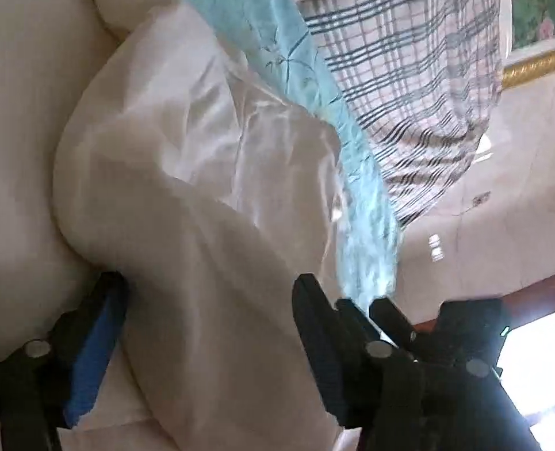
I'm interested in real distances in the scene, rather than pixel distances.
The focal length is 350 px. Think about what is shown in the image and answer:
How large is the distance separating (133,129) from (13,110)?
0.142 ft

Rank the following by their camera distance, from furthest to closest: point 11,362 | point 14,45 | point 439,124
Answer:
point 439,124, point 14,45, point 11,362

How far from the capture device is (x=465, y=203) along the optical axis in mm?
1576

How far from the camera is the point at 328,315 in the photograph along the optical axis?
100mm

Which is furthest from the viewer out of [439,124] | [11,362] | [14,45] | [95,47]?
[439,124]

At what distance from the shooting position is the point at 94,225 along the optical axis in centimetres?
10.5

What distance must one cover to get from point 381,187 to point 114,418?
77.0 cm

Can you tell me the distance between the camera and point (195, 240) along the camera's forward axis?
116mm

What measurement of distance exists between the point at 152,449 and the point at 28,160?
124mm

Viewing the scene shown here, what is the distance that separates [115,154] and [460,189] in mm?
1611

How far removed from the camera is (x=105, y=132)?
10.7 cm

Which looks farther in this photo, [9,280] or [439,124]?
[439,124]

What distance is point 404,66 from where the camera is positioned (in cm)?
52.1

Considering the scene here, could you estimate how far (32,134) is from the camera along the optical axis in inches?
3.69

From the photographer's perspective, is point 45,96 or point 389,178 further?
point 389,178

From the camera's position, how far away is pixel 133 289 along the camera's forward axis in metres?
0.11

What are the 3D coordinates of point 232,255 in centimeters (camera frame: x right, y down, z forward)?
(-1.6, 1.0, 12.3)

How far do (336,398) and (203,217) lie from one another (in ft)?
0.23

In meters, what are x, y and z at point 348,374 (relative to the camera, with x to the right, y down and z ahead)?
(0.019, 0.037, 0.083)

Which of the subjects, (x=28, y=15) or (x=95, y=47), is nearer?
(x=28, y=15)

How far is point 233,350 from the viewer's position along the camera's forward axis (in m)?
0.13

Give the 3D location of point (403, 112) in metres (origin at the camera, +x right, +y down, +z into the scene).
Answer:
(0.250, -0.208, 0.638)

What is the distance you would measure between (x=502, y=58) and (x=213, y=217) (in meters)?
0.85
